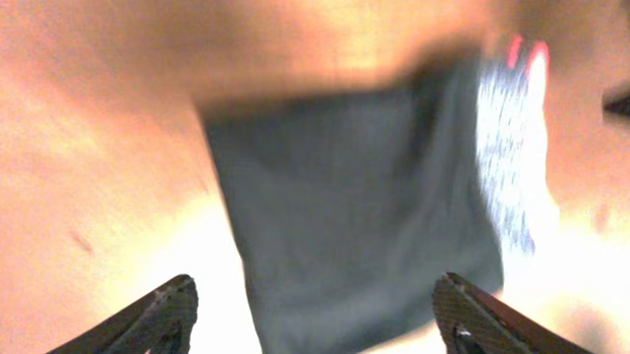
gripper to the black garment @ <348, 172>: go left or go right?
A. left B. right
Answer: B. right
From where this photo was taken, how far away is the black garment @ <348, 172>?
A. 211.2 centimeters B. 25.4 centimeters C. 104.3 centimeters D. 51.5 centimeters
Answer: B. 25.4 centimeters
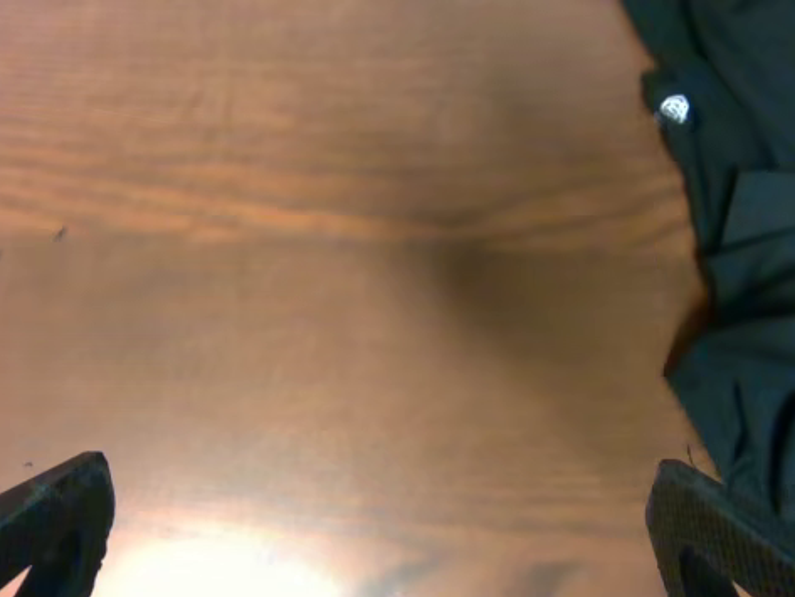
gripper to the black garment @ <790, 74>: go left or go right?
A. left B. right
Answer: B. right
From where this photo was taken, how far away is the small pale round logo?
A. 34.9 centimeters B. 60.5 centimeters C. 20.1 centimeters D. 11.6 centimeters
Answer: A. 34.9 centimeters
